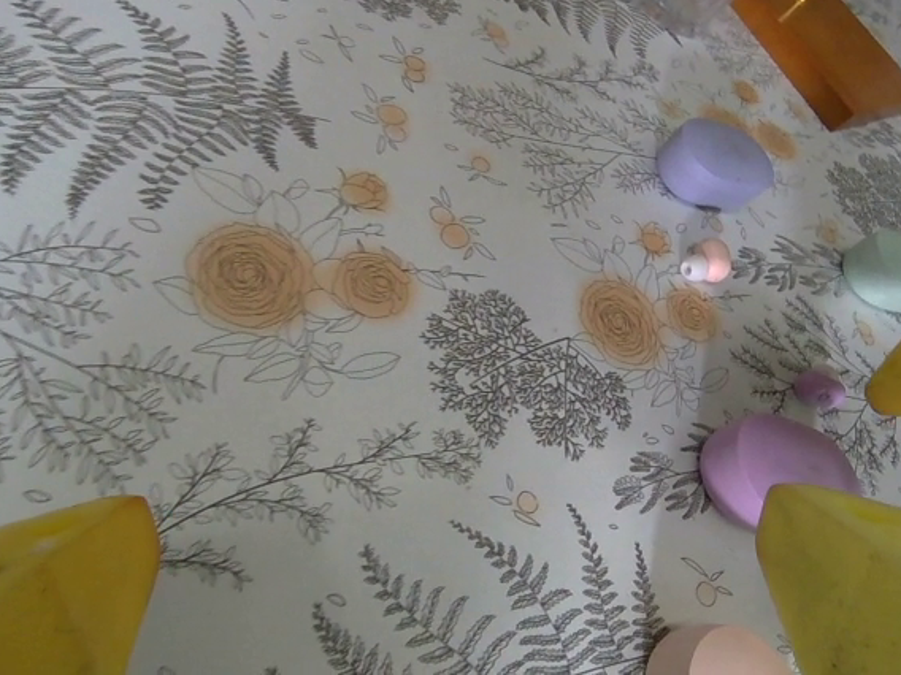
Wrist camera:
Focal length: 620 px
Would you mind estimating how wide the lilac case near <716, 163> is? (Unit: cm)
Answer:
5.1 centimetres
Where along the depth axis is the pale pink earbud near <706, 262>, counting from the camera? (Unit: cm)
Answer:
28.0 centimetres
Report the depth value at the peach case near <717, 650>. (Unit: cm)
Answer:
17.8 centimetres
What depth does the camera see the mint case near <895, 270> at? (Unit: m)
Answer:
0.315 metres
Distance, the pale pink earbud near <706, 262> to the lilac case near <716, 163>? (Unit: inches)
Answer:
2.0 inches
